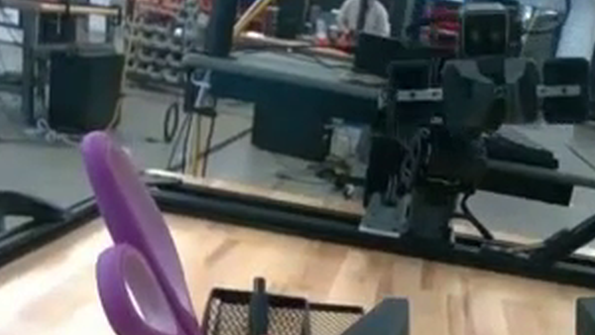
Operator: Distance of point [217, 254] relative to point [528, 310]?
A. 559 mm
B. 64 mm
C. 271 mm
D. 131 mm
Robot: C. 271 mm
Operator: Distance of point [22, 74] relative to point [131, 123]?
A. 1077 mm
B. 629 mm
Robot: B. 629 mm
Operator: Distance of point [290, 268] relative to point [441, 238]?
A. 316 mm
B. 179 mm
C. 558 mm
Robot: B. 179 mm
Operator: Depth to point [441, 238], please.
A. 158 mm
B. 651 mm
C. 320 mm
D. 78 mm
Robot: B. 651 mm
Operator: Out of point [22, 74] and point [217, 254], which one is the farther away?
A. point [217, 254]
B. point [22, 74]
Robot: B. point [22, 74]
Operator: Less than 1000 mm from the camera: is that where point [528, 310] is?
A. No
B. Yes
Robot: B. Yes
